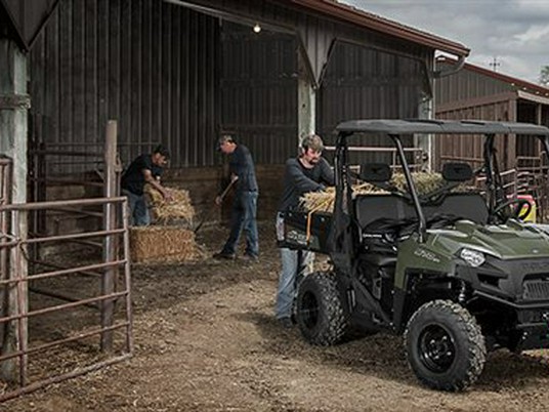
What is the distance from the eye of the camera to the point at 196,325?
29.0 feet

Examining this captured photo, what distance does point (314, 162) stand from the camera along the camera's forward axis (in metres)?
9.04

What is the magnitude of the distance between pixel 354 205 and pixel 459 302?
1.26 metres

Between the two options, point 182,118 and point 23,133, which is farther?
point 182,118

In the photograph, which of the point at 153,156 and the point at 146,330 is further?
the point at 153,156

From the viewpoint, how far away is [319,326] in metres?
7.74

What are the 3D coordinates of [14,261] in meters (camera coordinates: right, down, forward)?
(-1.68, 0.36, 6.40)

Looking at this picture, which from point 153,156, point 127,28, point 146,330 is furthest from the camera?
point 127,28

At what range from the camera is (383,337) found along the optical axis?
815 centimetres

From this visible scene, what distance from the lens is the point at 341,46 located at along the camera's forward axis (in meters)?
20.1

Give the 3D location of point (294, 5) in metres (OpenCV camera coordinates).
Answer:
(0.27, -2.65, 12.83)

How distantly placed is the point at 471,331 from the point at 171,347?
2727mm

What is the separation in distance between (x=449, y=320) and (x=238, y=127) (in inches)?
539

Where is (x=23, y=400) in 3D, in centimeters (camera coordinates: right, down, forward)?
(-160, 124, 629)

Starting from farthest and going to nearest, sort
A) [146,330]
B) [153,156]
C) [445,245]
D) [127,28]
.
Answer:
[127,28], [153,156], [146,330], [445,245]

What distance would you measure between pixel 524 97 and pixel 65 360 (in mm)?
16427

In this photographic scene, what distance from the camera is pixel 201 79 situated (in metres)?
18.4

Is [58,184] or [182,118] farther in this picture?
[182,118]

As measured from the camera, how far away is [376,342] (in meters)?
7.96

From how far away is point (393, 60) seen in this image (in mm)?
20032

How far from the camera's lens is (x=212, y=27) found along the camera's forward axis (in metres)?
18.7

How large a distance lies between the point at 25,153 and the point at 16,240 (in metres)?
0.99

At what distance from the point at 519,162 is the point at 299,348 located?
783 inches
